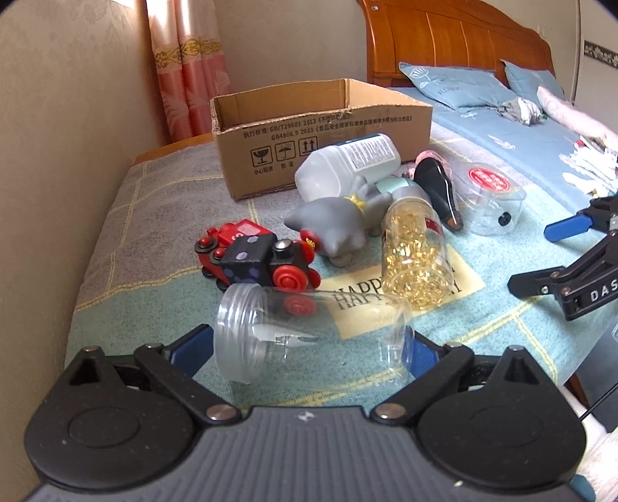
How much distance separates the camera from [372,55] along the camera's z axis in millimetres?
1097

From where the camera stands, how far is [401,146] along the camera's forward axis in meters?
0.311

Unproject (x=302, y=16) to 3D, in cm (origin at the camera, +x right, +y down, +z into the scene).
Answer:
(-1.7, -117.1, 102.3)

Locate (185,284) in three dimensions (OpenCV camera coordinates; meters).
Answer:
(-0.093, 0.019, 0.211)

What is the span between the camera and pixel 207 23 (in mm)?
708

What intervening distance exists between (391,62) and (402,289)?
1.395 meters

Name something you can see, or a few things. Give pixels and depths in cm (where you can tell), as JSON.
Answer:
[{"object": "empty clear jar", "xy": [305, 332]}, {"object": "blanket", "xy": [155, 294], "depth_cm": 20.5}]

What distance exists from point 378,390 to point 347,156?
0.577 ft

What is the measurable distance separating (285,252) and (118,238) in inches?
8.58

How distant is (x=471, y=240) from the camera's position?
8.91 inches

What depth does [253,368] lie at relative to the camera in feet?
0.402

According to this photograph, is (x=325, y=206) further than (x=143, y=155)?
No

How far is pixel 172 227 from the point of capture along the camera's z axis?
10.34 inches

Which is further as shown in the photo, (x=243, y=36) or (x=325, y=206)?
(x=243, y=36)

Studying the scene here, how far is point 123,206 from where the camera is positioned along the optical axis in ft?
1.017

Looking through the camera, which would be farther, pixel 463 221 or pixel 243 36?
pixel 243 36

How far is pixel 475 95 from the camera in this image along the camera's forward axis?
0.979 metres

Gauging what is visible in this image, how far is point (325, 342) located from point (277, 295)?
3.2 centimetres
